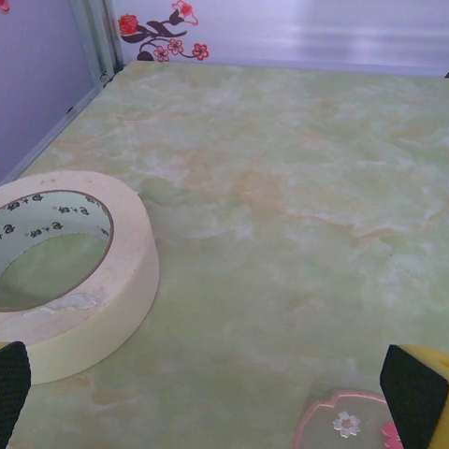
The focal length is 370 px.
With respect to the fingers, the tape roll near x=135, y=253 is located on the left.
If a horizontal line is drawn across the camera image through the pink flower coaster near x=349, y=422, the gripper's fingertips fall above it.
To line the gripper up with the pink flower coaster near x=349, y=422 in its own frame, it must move 7 cm down.
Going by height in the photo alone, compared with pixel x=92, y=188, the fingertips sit lower.
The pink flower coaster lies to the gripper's right.
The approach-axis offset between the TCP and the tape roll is 8 cm.
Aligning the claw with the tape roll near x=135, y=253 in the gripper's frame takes 3 cm left and 3 cm down.
